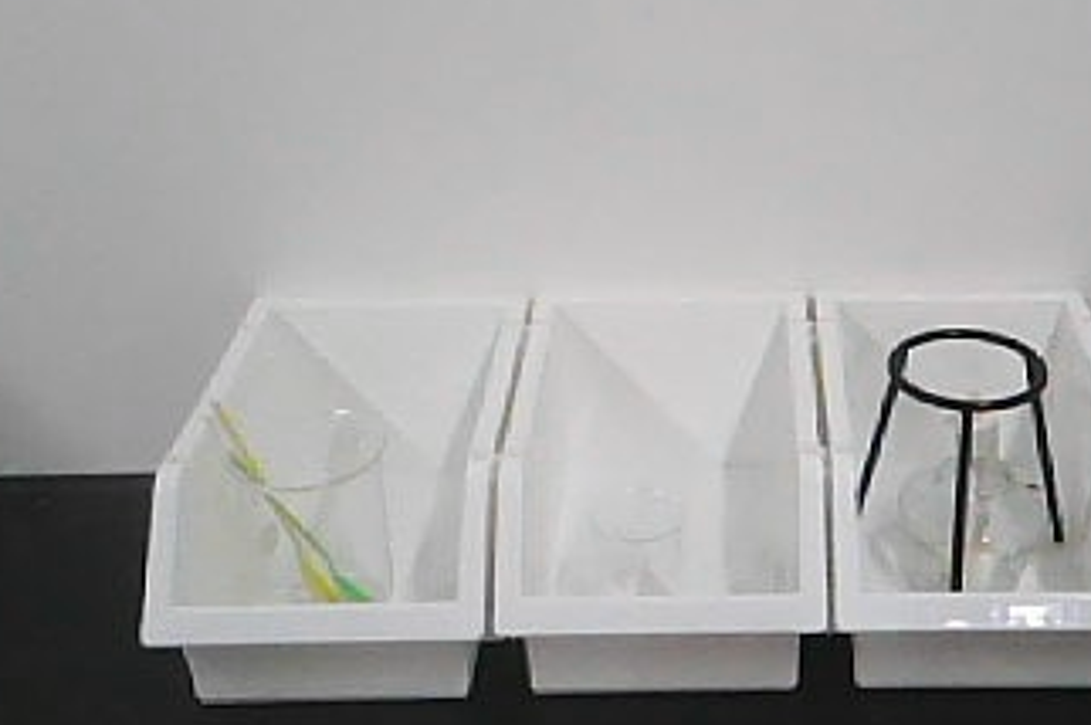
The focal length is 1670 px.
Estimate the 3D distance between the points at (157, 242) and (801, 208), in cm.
36.2
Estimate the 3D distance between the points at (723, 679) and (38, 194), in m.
0.470
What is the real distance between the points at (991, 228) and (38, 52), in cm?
52.7
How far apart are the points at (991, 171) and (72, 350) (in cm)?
53.7
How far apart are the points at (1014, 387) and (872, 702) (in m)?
0.230
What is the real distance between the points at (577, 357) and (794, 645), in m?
0.246
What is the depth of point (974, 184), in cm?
93.0
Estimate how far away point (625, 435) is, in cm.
98.0
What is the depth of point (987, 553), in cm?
88.2
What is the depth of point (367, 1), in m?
0.878
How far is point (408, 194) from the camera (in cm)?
92.2
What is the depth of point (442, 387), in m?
0.958
